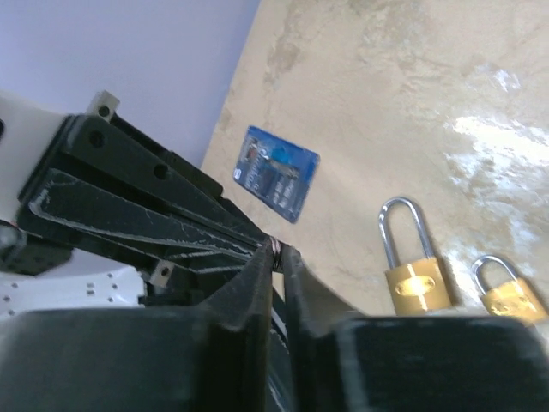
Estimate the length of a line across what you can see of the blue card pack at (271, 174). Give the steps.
Real size ~ 9.9 cm
Edges: (261, 200), (286, 141)
Apparent size = sqrt((286 - 261)**2 + (200 - 141)**2) = 64 px
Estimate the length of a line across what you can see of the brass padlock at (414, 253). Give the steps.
Real size ~ 4.6 cm
Edges: (387, 261), (432, 249)
Apparent size = sqrt((432 - 387)**2 + (261 - 249)**2) = 47 px
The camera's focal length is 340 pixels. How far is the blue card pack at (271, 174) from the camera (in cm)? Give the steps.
Depth = focal length * real size / apparent size = 340 * 9.9 / 64 = 52.6 cm
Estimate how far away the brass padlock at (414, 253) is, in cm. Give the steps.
Depth = focal length * real size / apparent size = 340 * 4.6 / 47 = 33.3 cm
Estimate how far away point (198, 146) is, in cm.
73.2
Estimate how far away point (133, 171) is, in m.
0.162
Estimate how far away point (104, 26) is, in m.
0.545
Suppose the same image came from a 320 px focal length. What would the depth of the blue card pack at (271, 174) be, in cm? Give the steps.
Depth = focal length * real size / apparent size = 320 * 9.9 / 64 = 49.5 cm
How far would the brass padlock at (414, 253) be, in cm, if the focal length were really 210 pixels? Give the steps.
Depth = focal length * real size / apparent size = 210 * 4.6 / 47 = 20.6 cm
